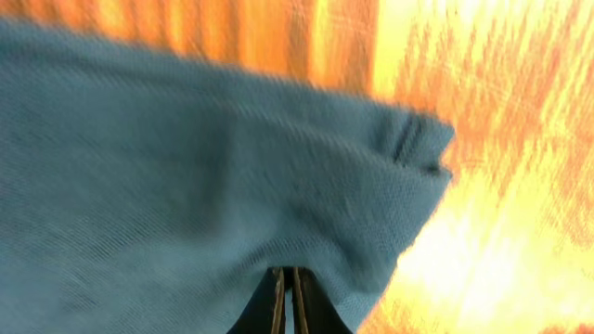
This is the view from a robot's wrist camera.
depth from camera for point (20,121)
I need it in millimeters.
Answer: Approximately 76 millimeters
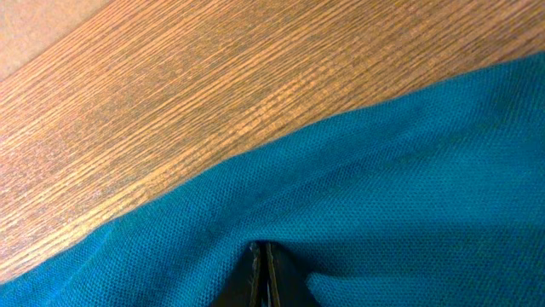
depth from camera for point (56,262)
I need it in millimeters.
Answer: Approximately 123 millimeters
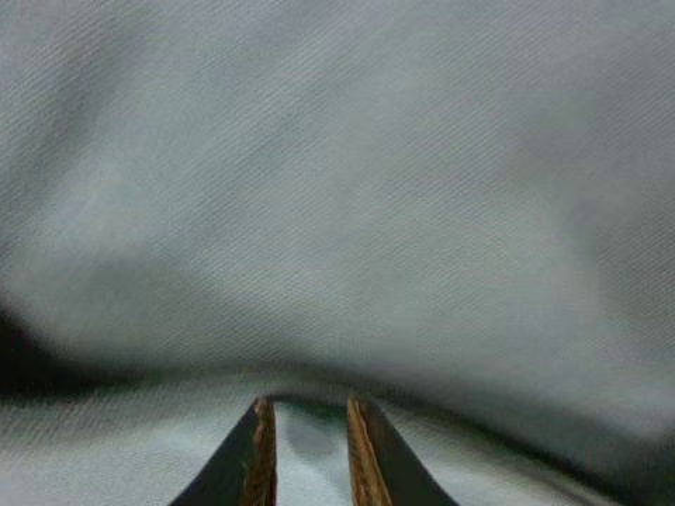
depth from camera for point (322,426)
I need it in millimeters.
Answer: Approximately 117 millimeters
